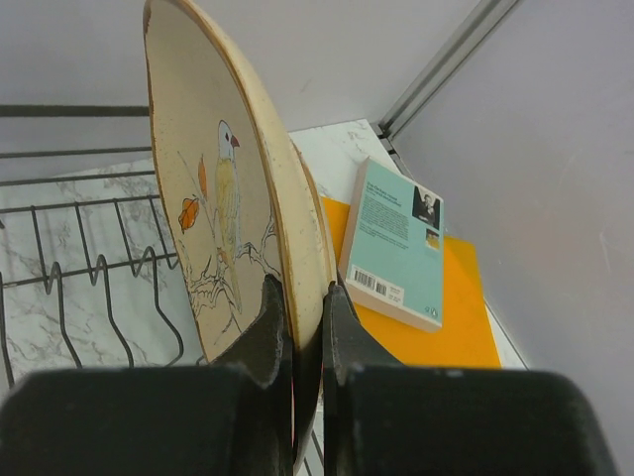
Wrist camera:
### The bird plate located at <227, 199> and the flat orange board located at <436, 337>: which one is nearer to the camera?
The bird plate

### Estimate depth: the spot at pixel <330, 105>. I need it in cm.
49.8 cm

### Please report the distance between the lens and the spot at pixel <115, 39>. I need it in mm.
261 mm

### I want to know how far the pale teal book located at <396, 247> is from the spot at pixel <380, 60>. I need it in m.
0.224 m

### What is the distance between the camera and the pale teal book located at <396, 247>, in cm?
45.4 cm

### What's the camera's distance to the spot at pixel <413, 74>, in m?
0.537 m

